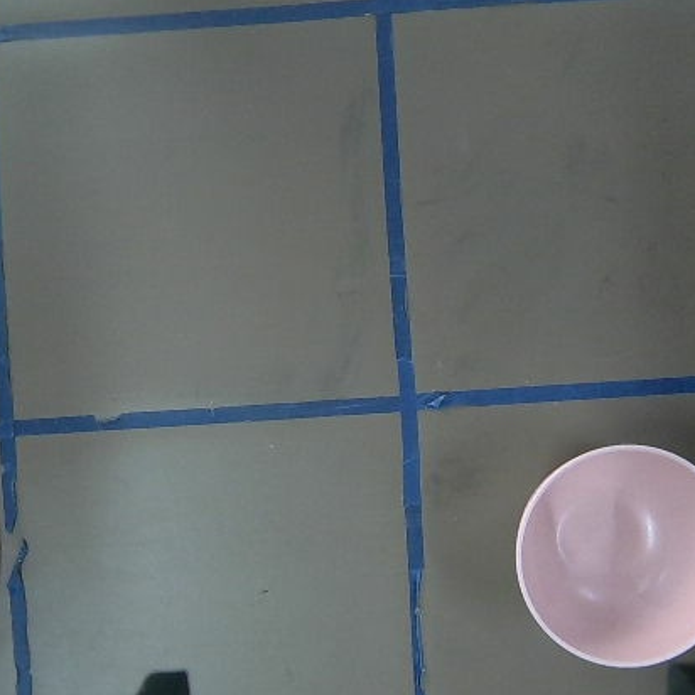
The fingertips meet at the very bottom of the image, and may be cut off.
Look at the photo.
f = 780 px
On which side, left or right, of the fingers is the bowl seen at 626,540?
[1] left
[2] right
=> 2
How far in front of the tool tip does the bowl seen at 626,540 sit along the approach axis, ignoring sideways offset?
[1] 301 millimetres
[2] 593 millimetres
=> 1
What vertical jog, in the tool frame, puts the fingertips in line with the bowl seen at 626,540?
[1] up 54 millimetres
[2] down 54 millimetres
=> 2
